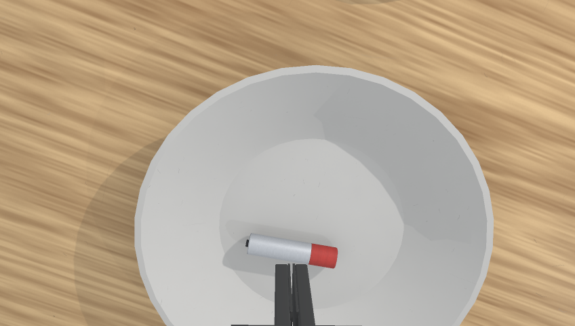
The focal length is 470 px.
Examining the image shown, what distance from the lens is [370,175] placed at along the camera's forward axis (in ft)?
0.748

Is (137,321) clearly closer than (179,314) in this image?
No

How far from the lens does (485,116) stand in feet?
0.733

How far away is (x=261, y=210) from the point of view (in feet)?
0.767

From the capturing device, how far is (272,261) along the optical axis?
24.2 centimetres

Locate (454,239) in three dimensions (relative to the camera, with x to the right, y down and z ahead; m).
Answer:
(0.079, 0.036, 0.224)

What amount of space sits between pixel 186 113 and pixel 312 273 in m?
0.103

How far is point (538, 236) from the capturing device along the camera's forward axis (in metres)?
0.241

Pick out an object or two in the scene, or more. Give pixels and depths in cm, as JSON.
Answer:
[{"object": "plate", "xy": [316, 188], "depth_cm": 23.0}, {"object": "battery", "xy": [291, 250], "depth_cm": 22.9}]

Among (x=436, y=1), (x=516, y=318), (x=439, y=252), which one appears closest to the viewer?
(x=436, y=1)

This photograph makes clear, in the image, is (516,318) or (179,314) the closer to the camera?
(179,314)

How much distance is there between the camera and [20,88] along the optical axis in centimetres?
22.2

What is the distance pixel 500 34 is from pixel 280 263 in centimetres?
15.1

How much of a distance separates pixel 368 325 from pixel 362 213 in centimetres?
6.0

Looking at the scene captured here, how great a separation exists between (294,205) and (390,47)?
0.287 feet

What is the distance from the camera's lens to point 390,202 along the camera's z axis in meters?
0.232

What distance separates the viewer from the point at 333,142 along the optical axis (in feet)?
0.734

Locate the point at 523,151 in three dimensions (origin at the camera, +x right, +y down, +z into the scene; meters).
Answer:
(0.114, -0.006, 0.228)
